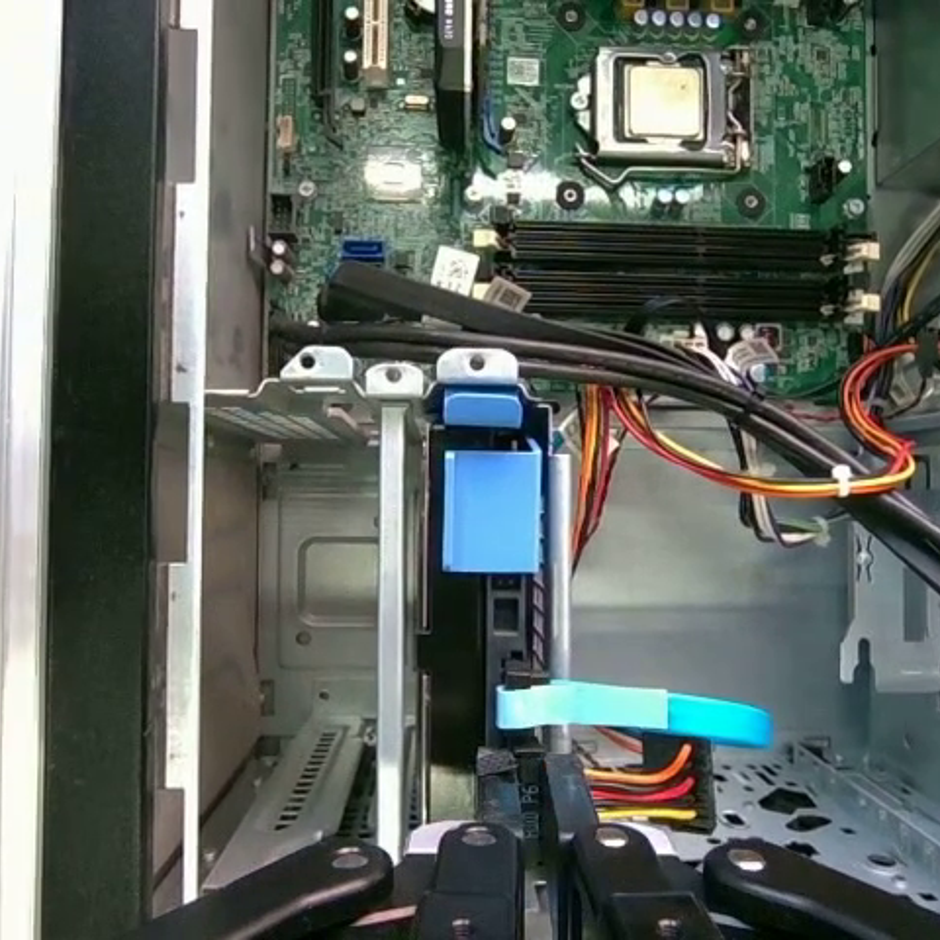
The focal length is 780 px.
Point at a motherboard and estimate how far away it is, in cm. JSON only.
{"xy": [621, 161], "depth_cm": 31.0}
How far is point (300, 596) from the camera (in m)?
0.313
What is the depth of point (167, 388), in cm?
15.1
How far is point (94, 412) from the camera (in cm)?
14.5
